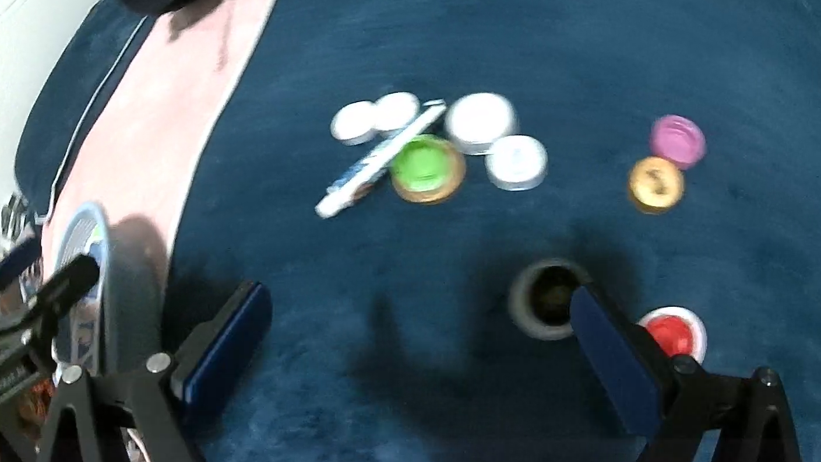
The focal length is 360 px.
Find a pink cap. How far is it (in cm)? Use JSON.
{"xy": [677, 139], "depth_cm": 16.1}
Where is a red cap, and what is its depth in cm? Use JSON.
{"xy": [672, 334], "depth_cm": 12.9}
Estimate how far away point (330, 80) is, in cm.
29.2
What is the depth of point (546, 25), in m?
0.231
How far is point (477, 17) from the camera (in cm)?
25.7
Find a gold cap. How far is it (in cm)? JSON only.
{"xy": [653, 182], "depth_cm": 15.9}
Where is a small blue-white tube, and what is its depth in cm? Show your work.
Pixel: (380, 161)
Opposite edges: (318, 215), (445, 102)
Size in the image = sqrt((445 - 318)**2 + (215 - 102)**2) = 170 px
Physical size ~ 11.0 cm
Distance from the camera = focal length * physical size / size in the image = 360 * 11.0 / 170 = 23.3 cm
